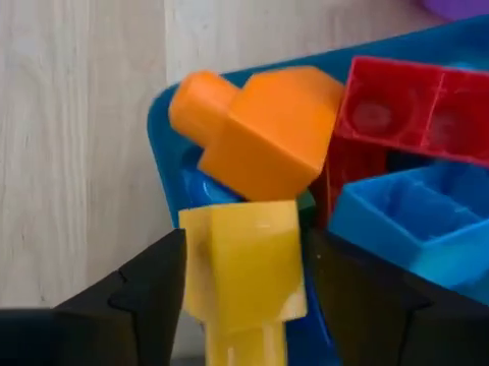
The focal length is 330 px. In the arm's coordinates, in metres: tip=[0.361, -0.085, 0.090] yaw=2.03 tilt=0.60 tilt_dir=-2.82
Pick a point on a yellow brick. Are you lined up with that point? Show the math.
Yellow brick: pixel (246, 266)
Spot straight below the gripper: (246, 241)
Gap right in the picture ~ -0.003 m
Gap up in the picture ~ -0.008 m
Picture right, in the arm's axes = (cos(yaw), sin(yaw)) = (cos(2.03), sin(2.03)) = (-0.443, 0.896)
Picture up, in the arm's axes = (-sin(yaw), cos(yaw)) = (-0.896, -0.443)
Move = gap right * picture right + gap up * picture up = -0.003 * (-0.443, 0.896) + (-0.008) * (-0.896, -0.443) = (0.008, 0.001) m
Target = tip + move = (0.361, -0.085) + (0.008, 0.001) = (0.369, -0.084) m
Distance to move = sqrt(0.008**2 + 0.001**2) = 0.008 m
Lined up (within 0.02 m)? 0.008 < 0.02, so yes
